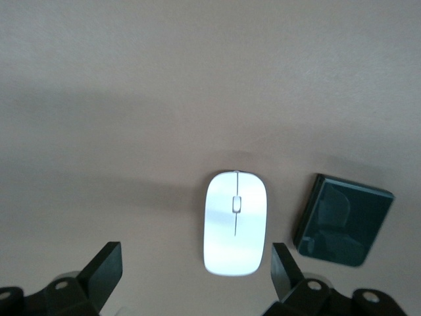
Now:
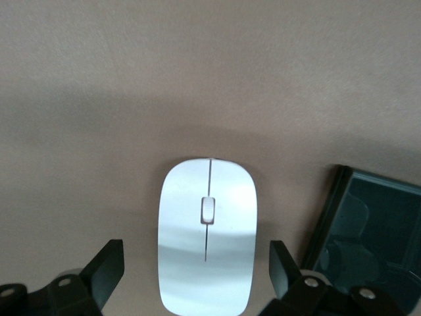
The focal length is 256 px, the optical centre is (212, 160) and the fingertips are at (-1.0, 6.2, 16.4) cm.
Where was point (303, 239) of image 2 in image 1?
[295, 221]
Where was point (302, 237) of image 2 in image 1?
[294, 220]
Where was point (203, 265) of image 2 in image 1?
[233, 237]
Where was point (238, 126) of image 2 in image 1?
[253, 150]
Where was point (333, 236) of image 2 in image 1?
[319, 225]
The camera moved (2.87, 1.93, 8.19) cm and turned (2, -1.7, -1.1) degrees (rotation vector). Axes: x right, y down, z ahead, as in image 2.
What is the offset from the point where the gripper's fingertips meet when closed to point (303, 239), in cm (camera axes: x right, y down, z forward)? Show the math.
Match in image 1: (295, 221)
Lens distortion: small
With the camera's turn undone = (295, 221) rotated by (-2, 1.7, 1.1) degrees = (303, 233)
Disparity in y = 233 - 239 = -6 px, too small to triangulate
Depth by eye: about 16.2 cm
Right of the camera = (x - centre x) * depth / focal length = (303 - 212) * 16.2 / 256 = 5.8 cm
Down from the camera = (y - centre y) * depth / focal length = (239 - 160) * 16.2 / 256 = 5.0 cm
Offset = (right, down, depth) - fingertips = (5.8, 5.0, 16.2) - (-1.0, 6.2, 16.4) = (6.8, -1.2, -0.2) cm
Between the fingers? no
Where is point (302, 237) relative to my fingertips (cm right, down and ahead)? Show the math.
Match in image 1: (294, 220)
Lens distortion: small
With the camera's turn undone = (294, 220) rotated by (-2, 1.7, 1.1) degrees = (302, 232)
Disparity in y = 232 - 237 = -5 px, too small to triangulate
Depth by eye: about 16.1 cm
Right of the camera = (x - centre x) * depth / focal length = (302 - 212) * 16.1 / 256 = 5.7 cm
Down from the camera = (y - centre y) * depth / focal length = (237 - 160) * 16.1 / 256 = 4.8 cm
Offset = (right, down, depth) - fingertips = (5.7, 4.8, 16.1) - (-1.0, 6.2, 16.4) = (6.7, -1.4, -0.3) cm
Between the fingers? no
